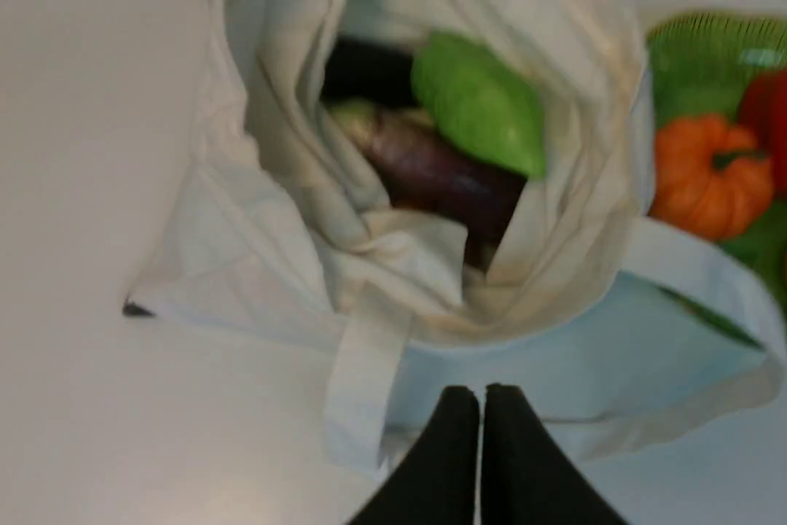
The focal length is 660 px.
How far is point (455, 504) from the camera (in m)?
0.08
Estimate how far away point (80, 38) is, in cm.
40.0
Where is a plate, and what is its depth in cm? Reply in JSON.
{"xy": [714, 48], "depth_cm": 46.2}
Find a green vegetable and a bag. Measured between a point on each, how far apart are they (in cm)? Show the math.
Green vegetable: at (481, 100), depth ~ 30.2 cm
Bag: at (293, 263), depth ~ 25.4 cm
Offset in the image plane ~ 10.5 cm
Depth offset = 30.2 - 25.4 = 4.8 cm
Straight-line distance = sqrt(offset in the image plane**2 + depth offset**2) = sqrt(10.5**2 + 4.8**2) = 11.5 cm
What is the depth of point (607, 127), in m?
0.30
